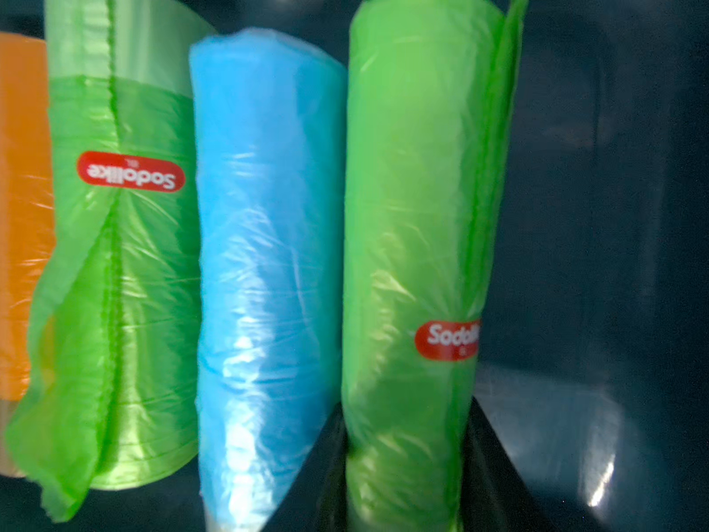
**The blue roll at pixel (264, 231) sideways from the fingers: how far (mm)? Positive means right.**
-36

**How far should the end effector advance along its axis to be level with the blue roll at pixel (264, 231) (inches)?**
0.3

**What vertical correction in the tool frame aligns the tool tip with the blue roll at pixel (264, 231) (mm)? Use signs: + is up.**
60

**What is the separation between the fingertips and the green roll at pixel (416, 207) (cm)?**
6.8

